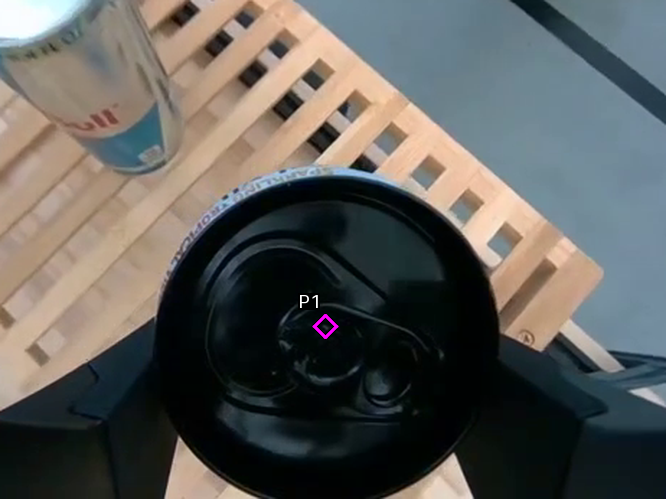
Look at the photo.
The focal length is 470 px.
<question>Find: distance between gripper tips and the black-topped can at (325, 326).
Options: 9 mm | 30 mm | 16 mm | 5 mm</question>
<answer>30 mm</answer>
